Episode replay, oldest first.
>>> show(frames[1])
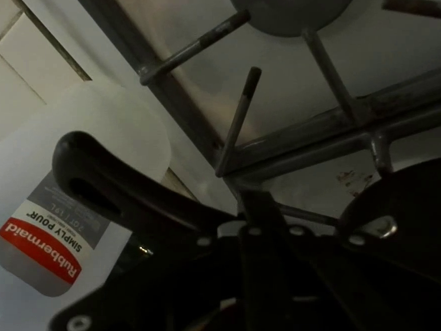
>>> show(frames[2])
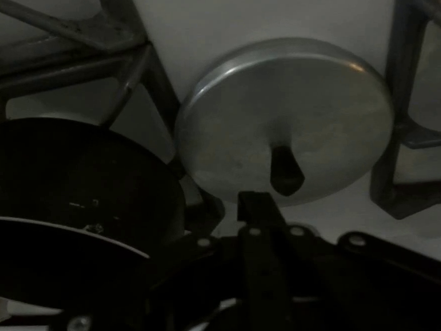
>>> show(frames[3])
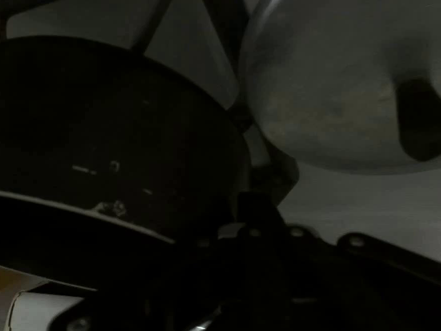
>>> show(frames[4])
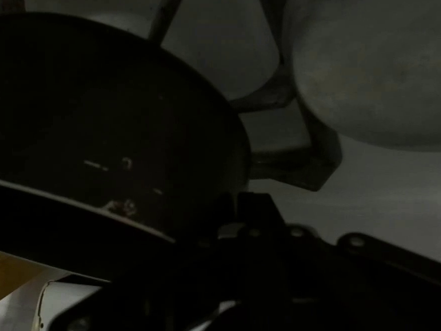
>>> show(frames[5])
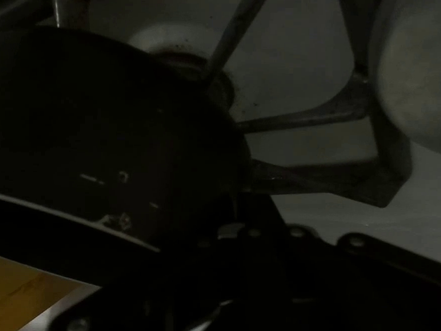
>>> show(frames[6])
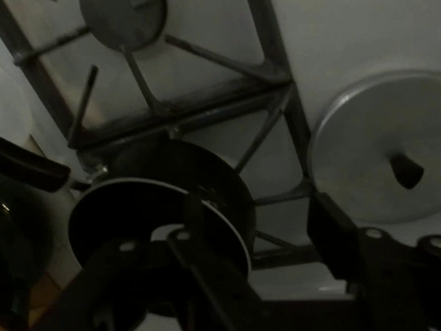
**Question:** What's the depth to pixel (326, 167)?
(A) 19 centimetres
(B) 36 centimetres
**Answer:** B

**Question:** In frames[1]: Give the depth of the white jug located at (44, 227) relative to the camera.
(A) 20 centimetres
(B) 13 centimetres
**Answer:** A

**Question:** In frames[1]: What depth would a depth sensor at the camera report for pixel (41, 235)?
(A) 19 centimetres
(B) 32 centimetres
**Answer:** A

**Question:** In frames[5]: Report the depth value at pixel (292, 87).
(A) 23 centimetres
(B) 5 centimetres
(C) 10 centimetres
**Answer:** A

